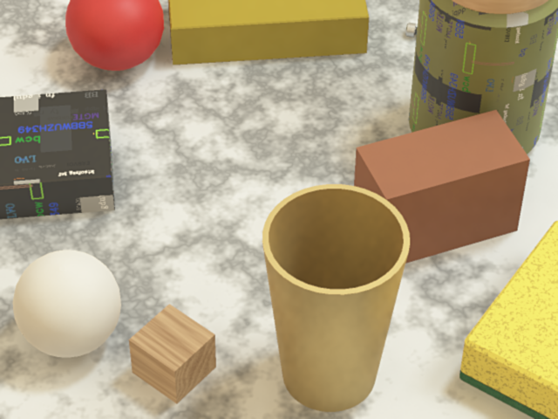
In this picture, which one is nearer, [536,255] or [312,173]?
[536,255]

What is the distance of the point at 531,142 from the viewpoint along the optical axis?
3.047 ft

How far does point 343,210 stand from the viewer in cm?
78.0

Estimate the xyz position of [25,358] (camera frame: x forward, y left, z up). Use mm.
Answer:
(835, 136, -80)

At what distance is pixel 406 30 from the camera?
1.008 metres

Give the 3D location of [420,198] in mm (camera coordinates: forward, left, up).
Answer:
(845, -77, 6)

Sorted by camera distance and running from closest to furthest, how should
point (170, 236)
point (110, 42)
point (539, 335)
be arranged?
point (539, 335) → point (170, 236) → point (110, 42)

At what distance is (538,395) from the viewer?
0.795 meters

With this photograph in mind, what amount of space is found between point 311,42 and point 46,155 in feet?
0.643

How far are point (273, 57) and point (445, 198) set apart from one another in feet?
0.639

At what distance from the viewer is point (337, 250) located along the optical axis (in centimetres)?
79.9

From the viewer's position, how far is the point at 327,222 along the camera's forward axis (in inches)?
30.94

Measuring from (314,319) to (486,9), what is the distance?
0.210 metres

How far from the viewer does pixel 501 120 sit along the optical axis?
2.876 ft

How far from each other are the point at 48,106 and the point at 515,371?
0.324m

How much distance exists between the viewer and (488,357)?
79.9cm

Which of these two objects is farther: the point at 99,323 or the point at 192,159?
the point at 192,159

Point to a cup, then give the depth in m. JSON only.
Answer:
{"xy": [330, 321], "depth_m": 0.744}
